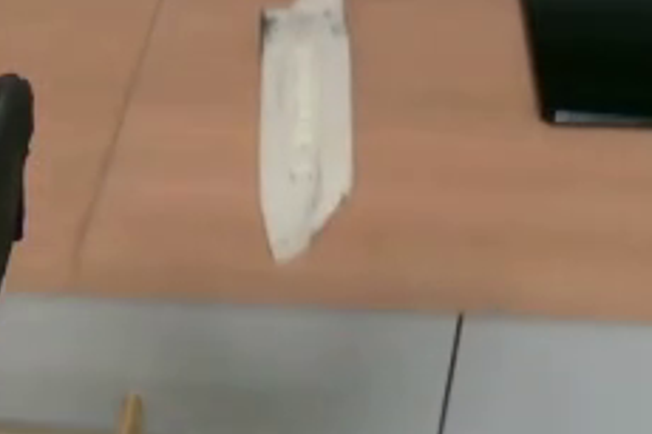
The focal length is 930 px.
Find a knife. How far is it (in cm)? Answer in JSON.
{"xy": [307, 114], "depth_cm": 39.1}
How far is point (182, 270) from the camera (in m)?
0.358
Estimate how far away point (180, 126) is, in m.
0.402
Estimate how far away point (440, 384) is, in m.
0.408
